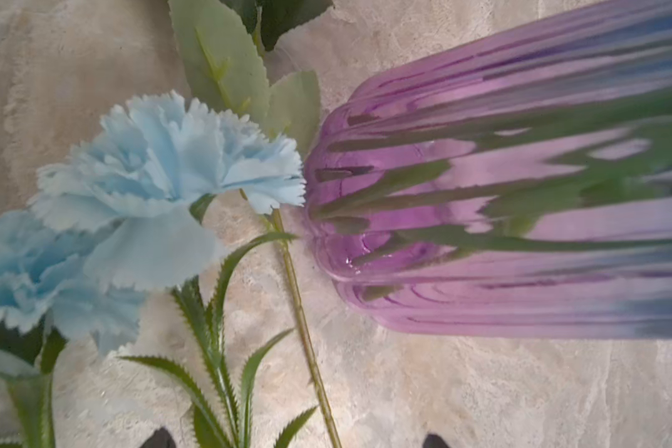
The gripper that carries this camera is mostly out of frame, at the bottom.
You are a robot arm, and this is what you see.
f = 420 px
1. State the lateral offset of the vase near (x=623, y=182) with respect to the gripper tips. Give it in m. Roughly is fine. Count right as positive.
+0.07
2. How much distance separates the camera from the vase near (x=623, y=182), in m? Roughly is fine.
0.09
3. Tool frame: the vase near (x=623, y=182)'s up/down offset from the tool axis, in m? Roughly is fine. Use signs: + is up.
+0.05
